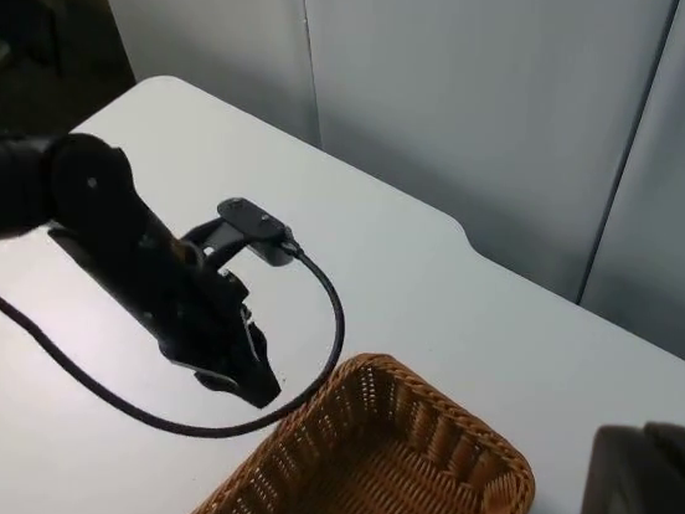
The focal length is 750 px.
deeper of the surface at x=30, y=261 and the surface at x=109, y=97: The surface at x=109, y=97
the surface at x=670, y=178 camera depth: 680 mm
more remote of the surface at x=426, y=467 and the surface at x=377, y=265: The surface at x=377, y=265
more distant of the surface at x=111, y=417 / the surface at x=96, y=118: The surface at x=96, y=118
